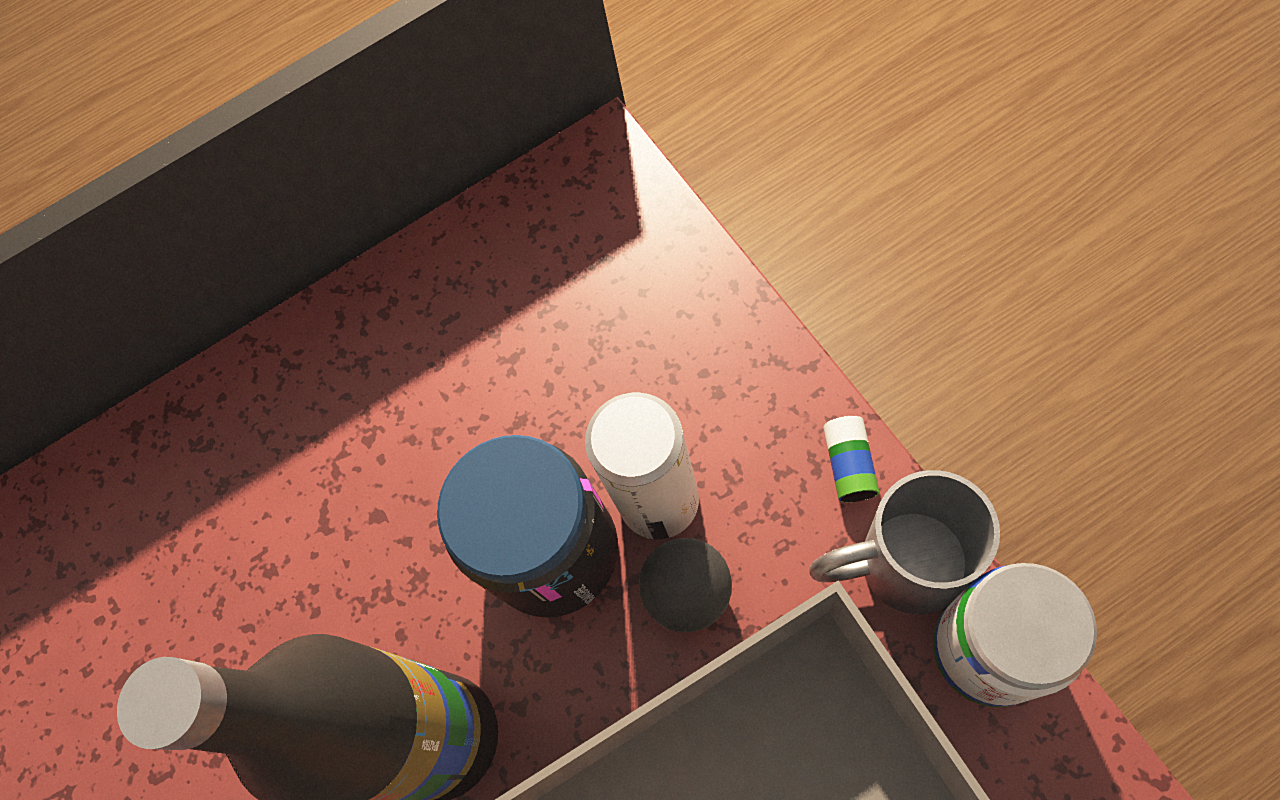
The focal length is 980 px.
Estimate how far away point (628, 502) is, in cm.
55.2
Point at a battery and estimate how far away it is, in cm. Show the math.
Location: (851, 459)
Edges: (841, 417), (860, 500)
Size in the image = √((860 − 841)² + (500 − 417)²) = 85 px
Physical size ≈ 5.4 cm
Distance from the camera = focal length × physical size / size in the image = 980 × 5.4 / 85 = 62.3 cm
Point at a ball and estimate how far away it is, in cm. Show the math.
Location: (685, 585)
Edges: (685, 538), (685, 631)
Size in the image = 631 − 538 = 93 px
Physical size ≈ 5.4 cm
Distance from the camera = focal length × physical size / size in the image = 980 × 5.4 / 93 = 56.9 cm
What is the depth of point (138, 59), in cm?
181.2
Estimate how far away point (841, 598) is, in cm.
53.6
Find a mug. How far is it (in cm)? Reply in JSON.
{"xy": [923, 541], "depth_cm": 61.2}
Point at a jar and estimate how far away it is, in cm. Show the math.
Location: (1015, 635)
Edges: (994, 569), (1032, 698)
Size in the image = √((1032 − 994)² + (698 − 569)²) = 134 px
Physical size ≈ 6.7 cm
Distance from the camera = focal length × physical size / size in the image = 980 × 6.7 / 134 = 49.0 cm
